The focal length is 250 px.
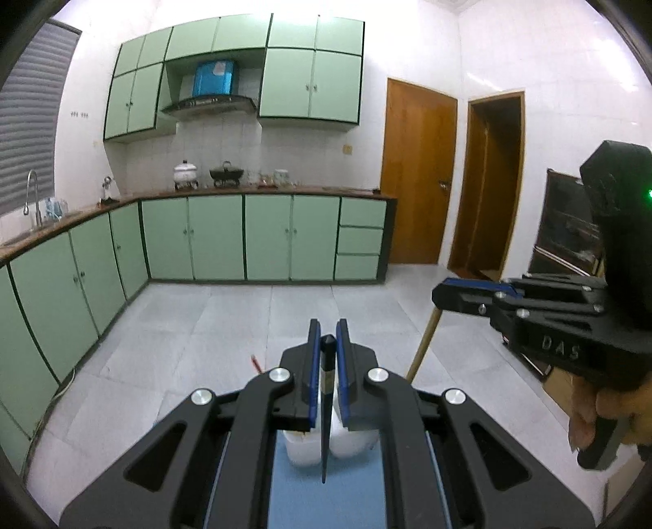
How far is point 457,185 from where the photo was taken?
2.486m

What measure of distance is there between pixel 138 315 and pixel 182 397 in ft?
2.958

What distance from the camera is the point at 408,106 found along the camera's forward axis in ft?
6.982

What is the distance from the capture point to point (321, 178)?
7.574ft

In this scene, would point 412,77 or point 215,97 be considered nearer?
point 215,97

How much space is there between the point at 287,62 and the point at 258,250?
1.565 metres

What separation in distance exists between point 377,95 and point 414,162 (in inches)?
31.66

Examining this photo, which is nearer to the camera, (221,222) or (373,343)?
(373,343)

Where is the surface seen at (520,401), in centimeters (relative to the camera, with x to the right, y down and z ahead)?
(105.3, 74.0, 91.3)

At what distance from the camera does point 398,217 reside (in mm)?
2589

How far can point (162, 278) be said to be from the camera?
1.887 m

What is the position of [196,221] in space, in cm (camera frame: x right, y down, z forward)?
(-103.0, -35.6, 176.1)

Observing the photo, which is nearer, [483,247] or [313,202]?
[313,202]

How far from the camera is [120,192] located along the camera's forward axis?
184.5 cm

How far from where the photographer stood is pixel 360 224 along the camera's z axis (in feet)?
6.470

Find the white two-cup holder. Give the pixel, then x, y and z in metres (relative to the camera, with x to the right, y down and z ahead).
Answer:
(304, 450), at (-0.035, 0.276, 0.302)

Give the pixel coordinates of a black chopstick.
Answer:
(325, 423)

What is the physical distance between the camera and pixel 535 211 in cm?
146.5

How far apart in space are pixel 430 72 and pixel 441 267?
232.0cm

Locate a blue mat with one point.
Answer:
[326,501]
